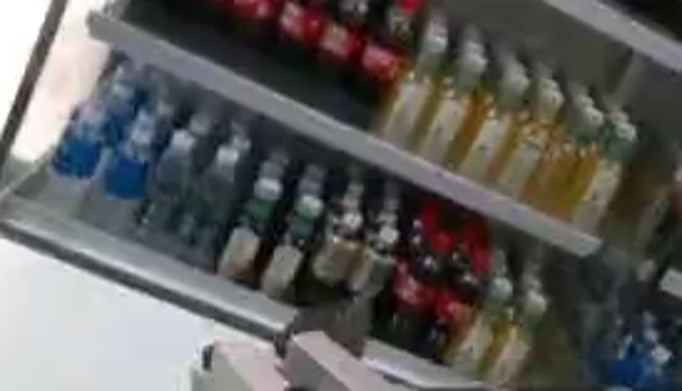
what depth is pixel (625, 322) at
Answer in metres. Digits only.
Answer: 1.313
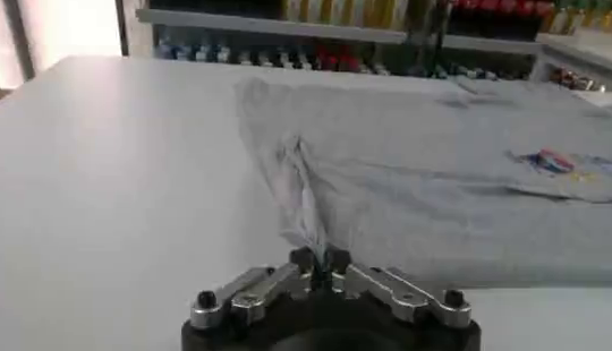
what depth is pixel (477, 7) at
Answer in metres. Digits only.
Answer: 1.300
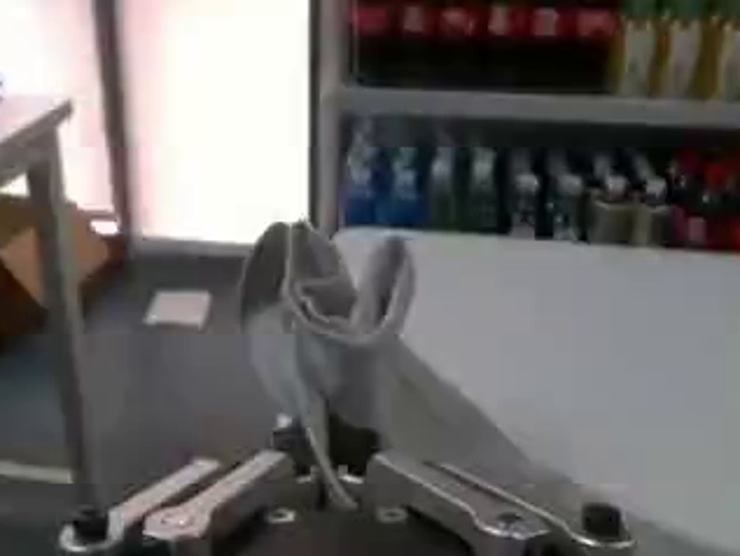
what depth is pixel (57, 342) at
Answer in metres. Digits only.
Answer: 1.156
